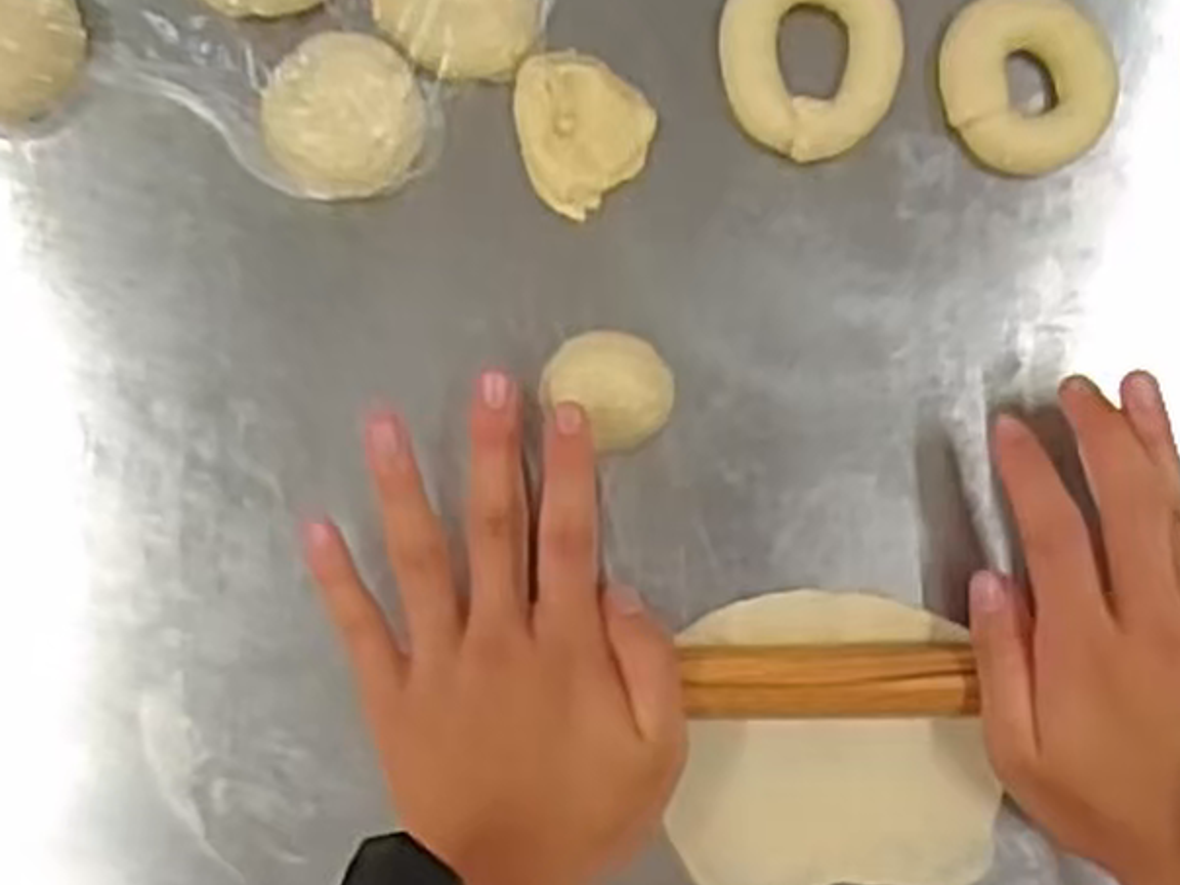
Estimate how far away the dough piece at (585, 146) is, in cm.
54.3
